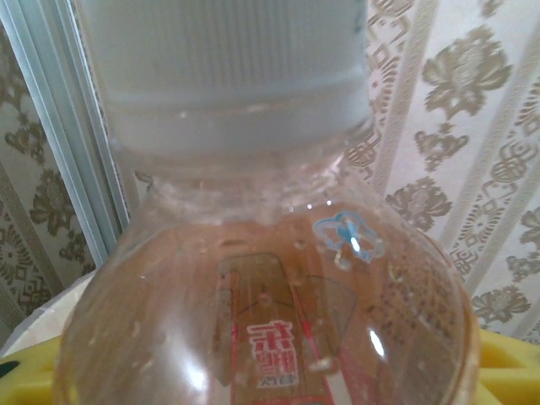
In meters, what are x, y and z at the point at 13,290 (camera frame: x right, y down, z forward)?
(-0.241, 0.081, 0.302)

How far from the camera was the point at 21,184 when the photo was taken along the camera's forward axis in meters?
0.296

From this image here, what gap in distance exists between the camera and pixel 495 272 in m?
0.385

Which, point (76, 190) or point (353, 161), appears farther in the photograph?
point (76, 190)

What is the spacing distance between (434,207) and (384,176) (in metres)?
0.067

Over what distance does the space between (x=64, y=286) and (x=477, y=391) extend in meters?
0.419

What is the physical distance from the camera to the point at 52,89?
0.297 m

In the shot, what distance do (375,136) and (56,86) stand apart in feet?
0.987

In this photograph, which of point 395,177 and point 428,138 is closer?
point 428,138

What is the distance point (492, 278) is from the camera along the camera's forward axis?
1.281ft

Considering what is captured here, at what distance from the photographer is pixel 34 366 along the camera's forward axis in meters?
0.063

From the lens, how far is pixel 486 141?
299 mm

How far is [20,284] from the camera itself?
30.9 cm

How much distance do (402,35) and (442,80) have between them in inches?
2.08

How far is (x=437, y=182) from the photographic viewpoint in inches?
13.02

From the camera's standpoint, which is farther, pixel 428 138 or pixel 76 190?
pixel 76 190

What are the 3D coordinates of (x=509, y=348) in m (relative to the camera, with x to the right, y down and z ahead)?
(0.048, 0.030, 0.066)

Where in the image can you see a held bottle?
(262, 338)
